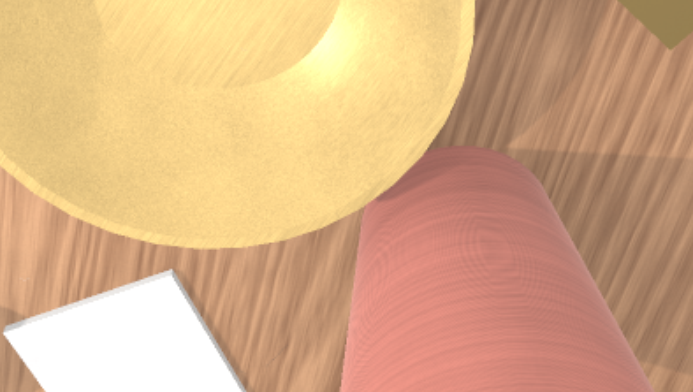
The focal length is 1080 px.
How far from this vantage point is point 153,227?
0.268 m

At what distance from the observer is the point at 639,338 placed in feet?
1.103

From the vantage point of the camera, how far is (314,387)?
13.56 inches

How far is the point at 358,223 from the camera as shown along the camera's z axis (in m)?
0.310

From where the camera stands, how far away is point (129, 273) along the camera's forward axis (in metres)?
0.318

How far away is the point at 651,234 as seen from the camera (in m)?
0.314

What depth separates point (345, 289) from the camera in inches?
12.72

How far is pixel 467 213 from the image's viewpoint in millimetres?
263

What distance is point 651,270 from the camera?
1.055 feet
